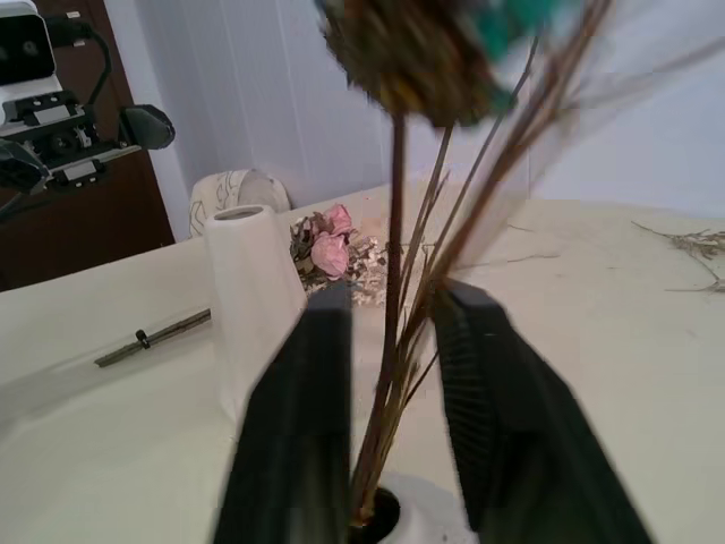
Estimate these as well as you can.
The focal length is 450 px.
(1) From where this photo was taken, how far away is the point at (557,251)? Give it in inches.
Solution: 19.2 inches
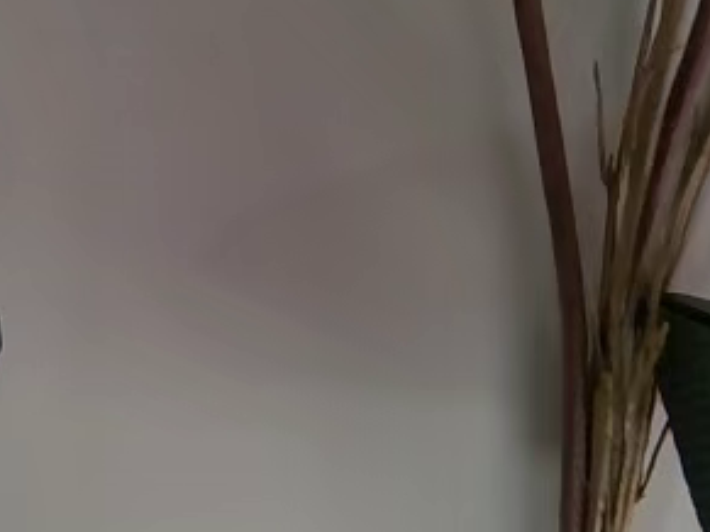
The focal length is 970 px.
(2) From where this photo was taken, how far away is the point at (452,233)? Give it in inches.
Solution: 4.5 inches
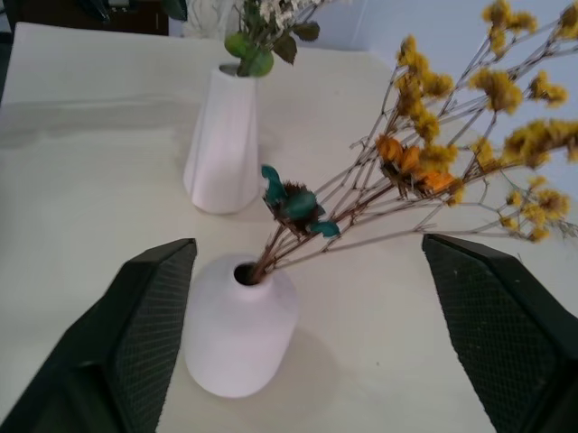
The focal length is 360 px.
(3) From where this photo was taken, how far away is the point at (277,288)? Give it in inches.
Solution: 8.7 inches
